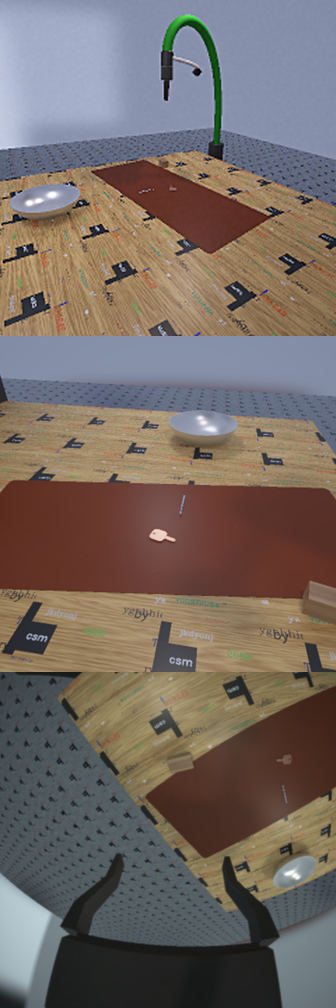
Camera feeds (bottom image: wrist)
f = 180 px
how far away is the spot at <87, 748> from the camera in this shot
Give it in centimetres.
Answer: That's 120.5 centimetres.
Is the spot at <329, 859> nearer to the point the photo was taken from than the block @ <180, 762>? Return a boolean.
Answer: False
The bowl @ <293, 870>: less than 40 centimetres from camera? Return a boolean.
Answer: False
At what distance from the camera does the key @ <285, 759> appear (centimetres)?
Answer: Roughly 33.2 centimetres from the viewpoint.
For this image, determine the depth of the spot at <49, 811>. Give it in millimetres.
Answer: Roughly 1621 millimetres from the viewpoint.
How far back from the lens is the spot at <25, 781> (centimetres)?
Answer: Depth: 138.5 centimetres.
